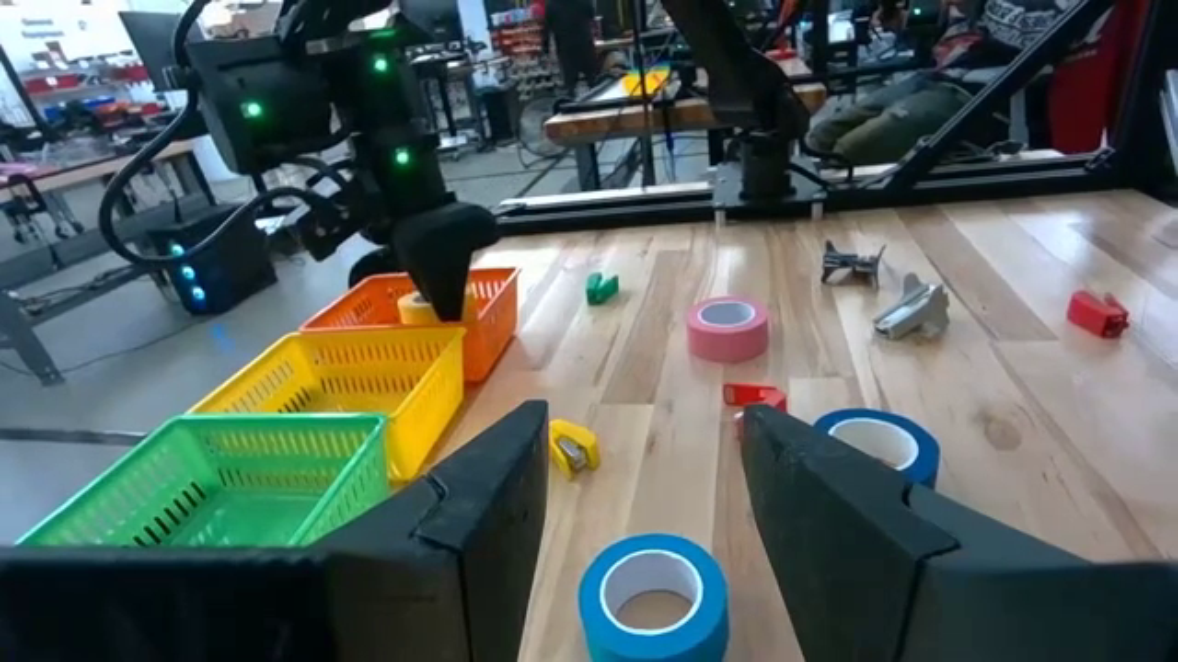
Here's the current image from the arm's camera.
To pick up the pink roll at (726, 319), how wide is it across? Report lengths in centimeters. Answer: About 5.8 cm
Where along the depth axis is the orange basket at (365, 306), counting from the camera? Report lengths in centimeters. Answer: About 53.2 cm
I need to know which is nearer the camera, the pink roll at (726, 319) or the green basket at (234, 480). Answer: The green basket
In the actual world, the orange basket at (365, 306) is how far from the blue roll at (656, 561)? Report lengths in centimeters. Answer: About 37.7 cm
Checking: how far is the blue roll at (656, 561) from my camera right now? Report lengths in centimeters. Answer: About 26.2 cm
